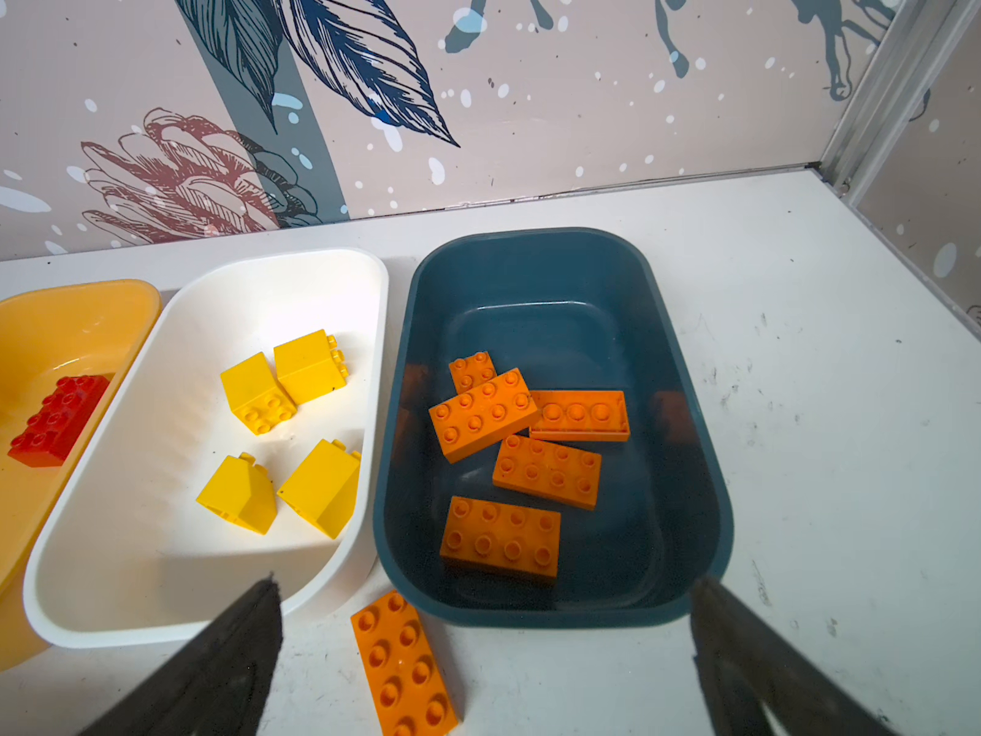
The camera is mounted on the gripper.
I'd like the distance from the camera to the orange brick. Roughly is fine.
I'd say 20 cm.
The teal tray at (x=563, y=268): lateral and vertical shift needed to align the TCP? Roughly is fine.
6 cm right and 1 cm up, then it's aligned.
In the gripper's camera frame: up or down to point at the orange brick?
I'd say down.
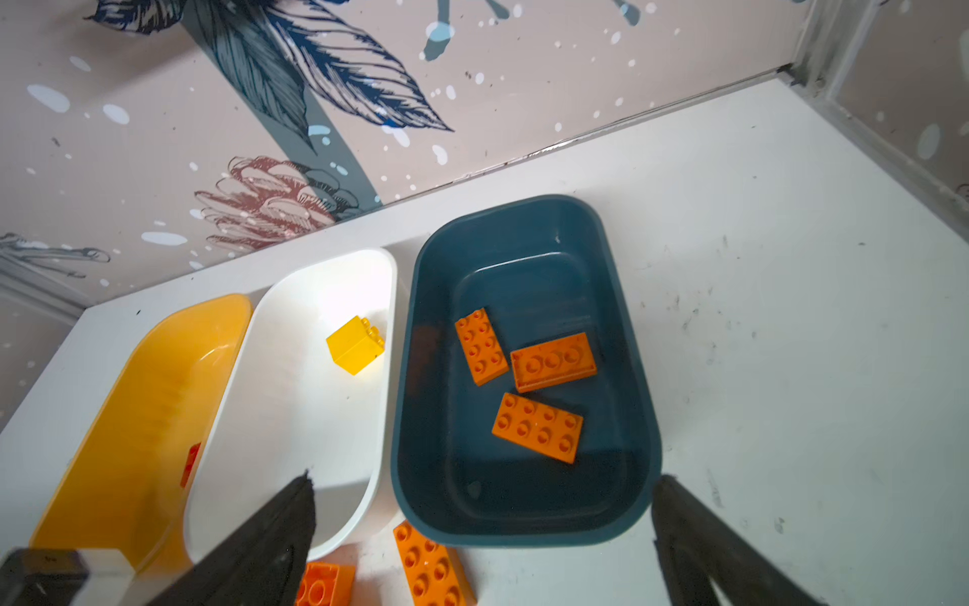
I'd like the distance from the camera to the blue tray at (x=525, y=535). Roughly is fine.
I'd say 18 cm.
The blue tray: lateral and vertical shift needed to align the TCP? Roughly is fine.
2 cm right and 10 cm down, then it's aligned.
